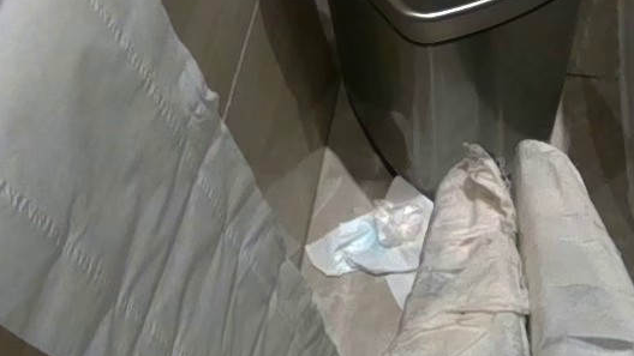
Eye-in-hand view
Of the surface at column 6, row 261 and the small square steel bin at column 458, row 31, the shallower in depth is the surface at column 6, row 261.
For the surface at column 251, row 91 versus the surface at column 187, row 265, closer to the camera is the surface at column 187, row 265.
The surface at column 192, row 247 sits 278 millimeters from the camera.
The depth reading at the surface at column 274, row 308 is 382 millimeters.
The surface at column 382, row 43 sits 653 millimeters from the camera.
